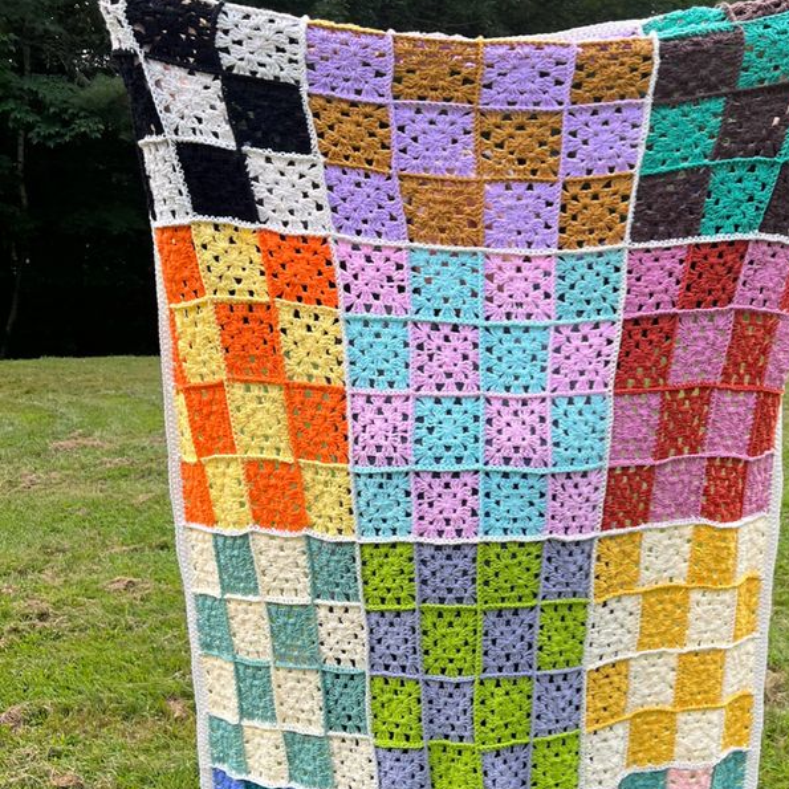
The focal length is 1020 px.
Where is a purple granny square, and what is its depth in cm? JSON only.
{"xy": [527, 76], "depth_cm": 133.7}
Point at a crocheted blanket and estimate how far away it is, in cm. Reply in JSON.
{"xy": [474, 478], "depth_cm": 147.4}
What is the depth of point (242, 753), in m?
1.639
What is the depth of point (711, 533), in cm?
157.7
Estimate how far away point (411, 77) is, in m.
1.333
